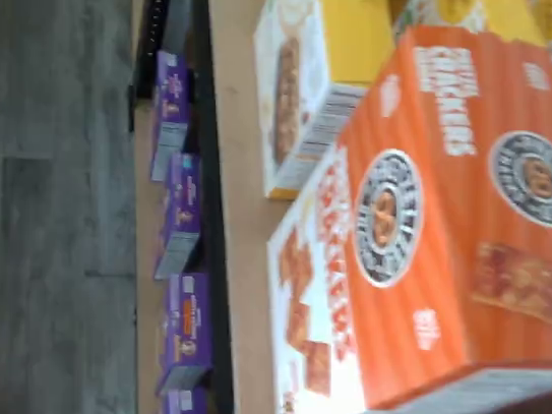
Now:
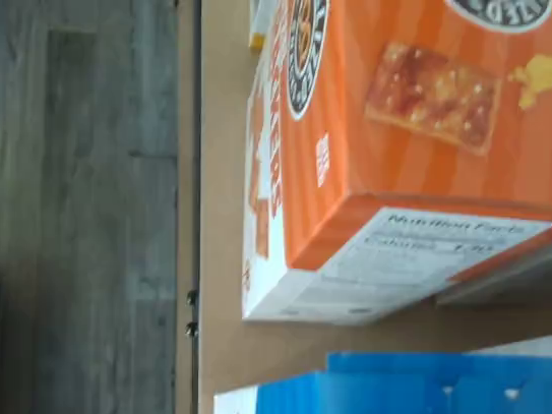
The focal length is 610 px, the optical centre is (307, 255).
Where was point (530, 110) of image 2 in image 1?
out of view
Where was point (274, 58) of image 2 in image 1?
[328, 225]
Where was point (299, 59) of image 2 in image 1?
[376, 239]
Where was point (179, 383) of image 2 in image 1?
out of view
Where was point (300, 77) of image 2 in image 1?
[380, 254]
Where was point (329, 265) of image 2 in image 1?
[408, 406]
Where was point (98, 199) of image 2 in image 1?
[53, 321]
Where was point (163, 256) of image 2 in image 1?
[121, 376]
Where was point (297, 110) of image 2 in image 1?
[377, 279]
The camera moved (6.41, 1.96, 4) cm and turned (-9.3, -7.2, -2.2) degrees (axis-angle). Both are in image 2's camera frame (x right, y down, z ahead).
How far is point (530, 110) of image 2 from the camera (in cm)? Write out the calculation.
Same point in image 1: out of view, so can't triangulate
Estimated depth ~ 16.1 cm
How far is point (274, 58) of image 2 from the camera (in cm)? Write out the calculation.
Same point in image 1: (328, 225)
Lens distortion: small
Without the rotation = (328, 225) rotated by (9.3, 7.2, 2.2) degrees = (410, 125)
Parallax in x = 410 - 274 = 136 px
Pixels from centre = 410 - 307 = 103 px
Depth = (focal length * move right - pixels from centre * move ahead) / parallax = (610 * 6.41 - 103 * 4) / 136 = (3910.1 - 412) / 136 = 3498.1 / 136 = 25.7 cm
